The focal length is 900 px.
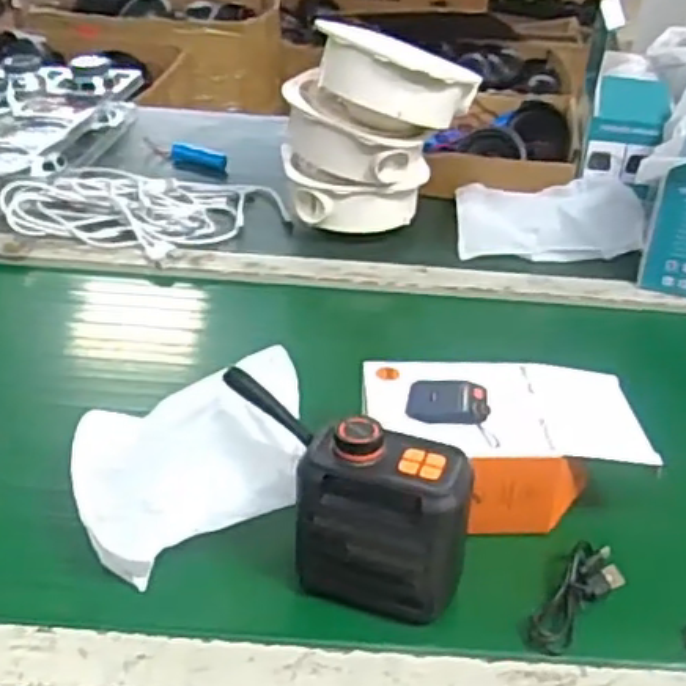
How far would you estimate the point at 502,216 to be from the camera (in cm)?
87.2

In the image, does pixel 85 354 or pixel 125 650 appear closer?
pixel 125 650

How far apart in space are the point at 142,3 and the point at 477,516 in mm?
1861

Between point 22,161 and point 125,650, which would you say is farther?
point 22,161

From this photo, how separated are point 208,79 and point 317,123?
123.2cm

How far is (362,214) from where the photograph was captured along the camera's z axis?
2.826 ft

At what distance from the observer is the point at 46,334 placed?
88.4cm

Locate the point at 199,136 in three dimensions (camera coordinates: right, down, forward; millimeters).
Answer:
(-183, -264, 1149)

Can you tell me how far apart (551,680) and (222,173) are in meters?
0.73

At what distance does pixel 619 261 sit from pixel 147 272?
1.484ft

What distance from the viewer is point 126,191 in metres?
0.94

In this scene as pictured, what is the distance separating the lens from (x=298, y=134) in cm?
84.8

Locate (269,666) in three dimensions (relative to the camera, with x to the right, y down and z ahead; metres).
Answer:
(-0.037, 0.162, 0.454)

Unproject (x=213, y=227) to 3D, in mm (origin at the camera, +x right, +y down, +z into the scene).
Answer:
(-128, -115, 893)

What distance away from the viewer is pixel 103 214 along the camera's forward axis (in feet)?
2.88

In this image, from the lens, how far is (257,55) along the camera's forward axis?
79.56 inches

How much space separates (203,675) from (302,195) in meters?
0.52

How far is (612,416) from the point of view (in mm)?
555

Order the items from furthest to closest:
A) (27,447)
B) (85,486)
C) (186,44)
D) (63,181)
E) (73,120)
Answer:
(186,44), (73,120), (63,181), (27,447), (85,486)

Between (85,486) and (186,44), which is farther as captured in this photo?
(186,44)

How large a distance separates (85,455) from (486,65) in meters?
1.90

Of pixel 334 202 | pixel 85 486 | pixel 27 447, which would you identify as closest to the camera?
pixel 85 486

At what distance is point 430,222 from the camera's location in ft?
3.13
